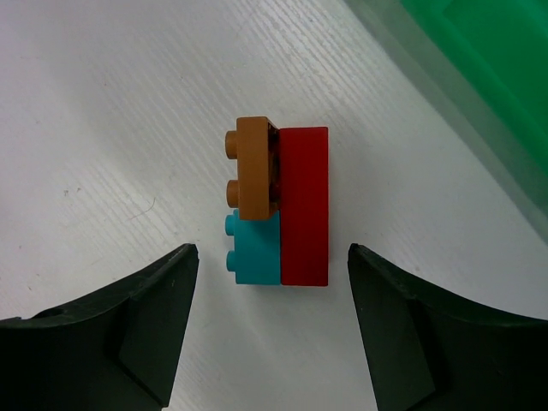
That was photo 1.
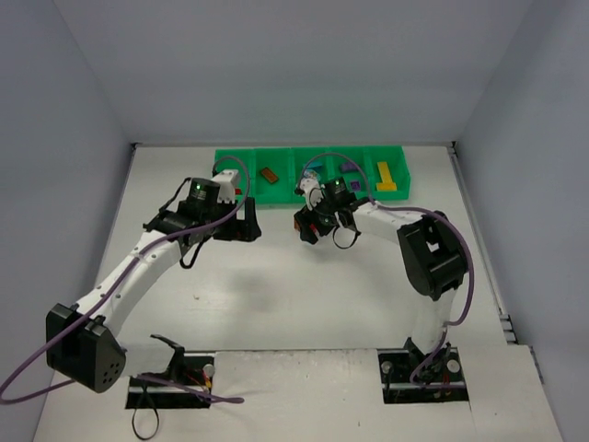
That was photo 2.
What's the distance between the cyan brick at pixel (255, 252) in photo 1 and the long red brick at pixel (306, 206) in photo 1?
2.8 cm

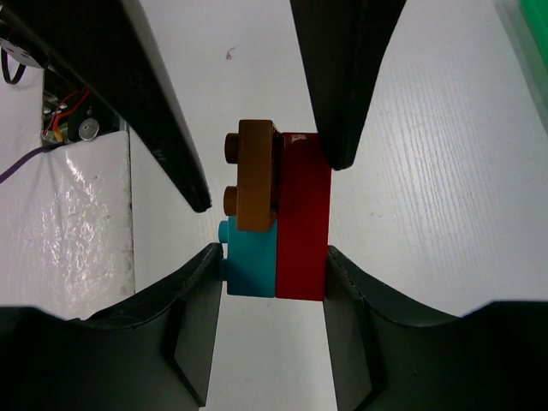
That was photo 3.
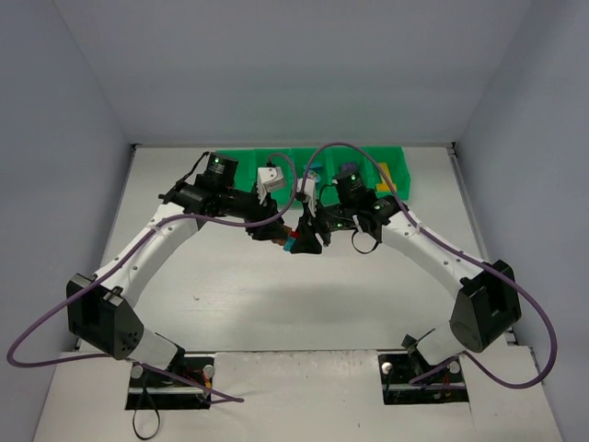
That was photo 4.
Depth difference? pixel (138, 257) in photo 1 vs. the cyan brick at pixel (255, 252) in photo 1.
4.1 cm

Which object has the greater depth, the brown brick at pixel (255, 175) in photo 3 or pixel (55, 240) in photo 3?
pixel (55, 240) in photo 3

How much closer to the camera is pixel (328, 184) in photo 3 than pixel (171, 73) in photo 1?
3.9 cm

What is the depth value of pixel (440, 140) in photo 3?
32.3 cm

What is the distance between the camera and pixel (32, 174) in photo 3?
43.8 cm

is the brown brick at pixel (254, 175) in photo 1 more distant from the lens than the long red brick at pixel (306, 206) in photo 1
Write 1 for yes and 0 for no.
0

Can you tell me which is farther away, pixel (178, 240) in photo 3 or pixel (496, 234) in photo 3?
pixel (178, 240) in photo 3

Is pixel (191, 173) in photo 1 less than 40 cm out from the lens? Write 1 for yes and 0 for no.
1

